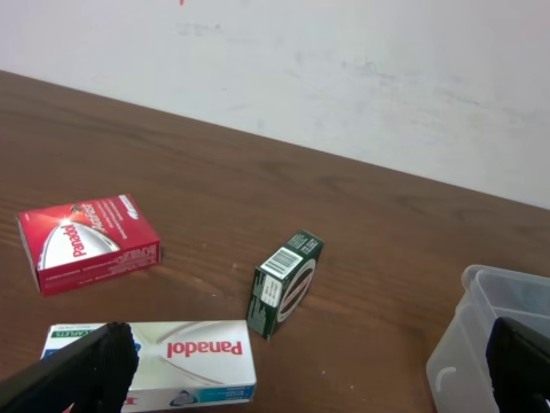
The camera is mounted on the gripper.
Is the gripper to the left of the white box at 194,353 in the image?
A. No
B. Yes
A
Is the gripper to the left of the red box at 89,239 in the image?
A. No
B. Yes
A
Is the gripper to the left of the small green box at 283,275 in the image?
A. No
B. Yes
A
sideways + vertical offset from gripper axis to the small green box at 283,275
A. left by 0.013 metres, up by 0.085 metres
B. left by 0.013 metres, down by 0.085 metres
B
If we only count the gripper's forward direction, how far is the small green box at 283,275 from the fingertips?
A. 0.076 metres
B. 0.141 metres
B
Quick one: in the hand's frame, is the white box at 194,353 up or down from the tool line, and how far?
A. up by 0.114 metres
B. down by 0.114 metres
B
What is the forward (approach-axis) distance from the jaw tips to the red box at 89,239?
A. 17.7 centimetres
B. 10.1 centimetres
A
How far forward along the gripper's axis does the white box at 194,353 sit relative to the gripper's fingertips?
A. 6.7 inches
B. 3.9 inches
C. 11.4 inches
B
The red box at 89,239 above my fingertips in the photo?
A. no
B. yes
B
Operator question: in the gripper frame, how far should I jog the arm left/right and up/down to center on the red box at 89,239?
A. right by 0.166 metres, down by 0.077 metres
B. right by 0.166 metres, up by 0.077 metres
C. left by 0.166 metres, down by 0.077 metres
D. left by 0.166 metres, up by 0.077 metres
C
